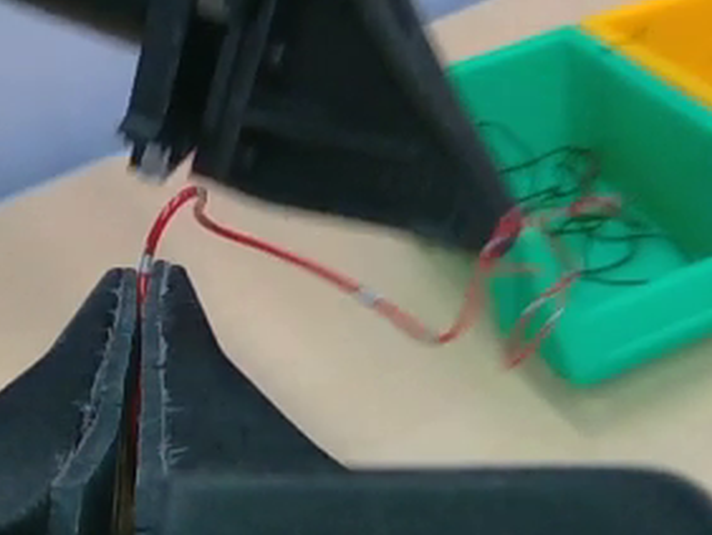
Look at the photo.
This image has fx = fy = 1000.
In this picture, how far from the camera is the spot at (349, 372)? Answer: It's 19.2 in away.
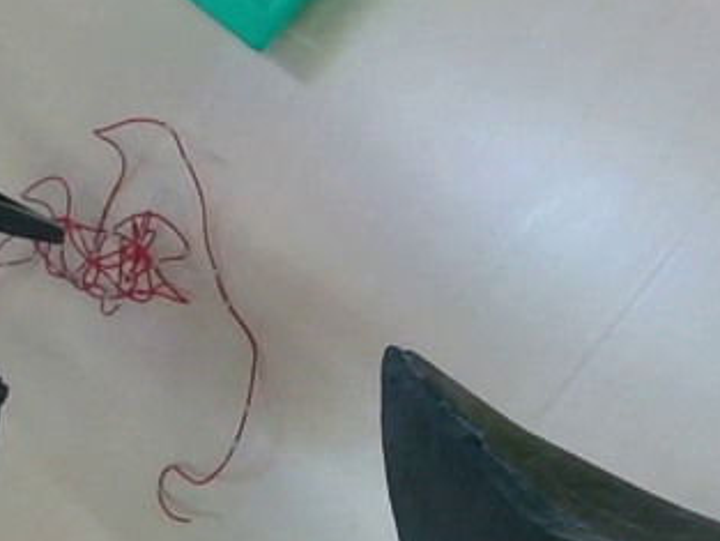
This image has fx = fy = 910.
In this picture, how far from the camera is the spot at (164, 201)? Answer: It's 15.7 in away.
